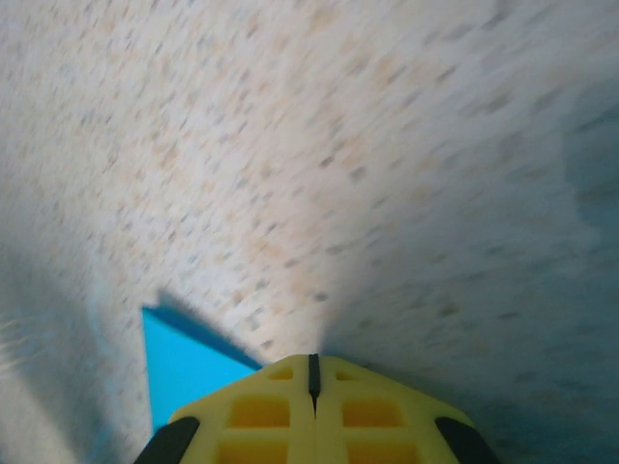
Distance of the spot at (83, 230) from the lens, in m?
0.181 m or so.

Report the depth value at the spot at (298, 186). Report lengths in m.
Somewhere near 0.091 m.

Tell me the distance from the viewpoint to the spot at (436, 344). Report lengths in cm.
Roughly 7.5 cm from the viewpoint.

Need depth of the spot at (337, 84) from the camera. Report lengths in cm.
I'd estimate 8.0 cm.

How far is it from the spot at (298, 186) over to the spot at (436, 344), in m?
They're about 0.047 m apart.

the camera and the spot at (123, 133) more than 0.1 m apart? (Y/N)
Y

